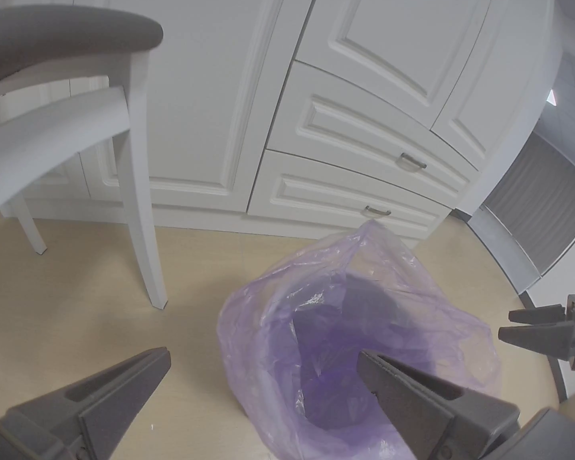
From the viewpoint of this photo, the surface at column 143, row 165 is 179 mm away.
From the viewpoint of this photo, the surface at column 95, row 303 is 293 mm away.
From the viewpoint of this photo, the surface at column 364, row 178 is 535 mm away.
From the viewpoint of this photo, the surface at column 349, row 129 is 429 mm away.
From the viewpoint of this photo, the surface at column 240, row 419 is 256 mm away.
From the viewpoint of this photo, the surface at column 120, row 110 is 119 mm away.
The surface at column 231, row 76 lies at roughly 307 mm from the camera.
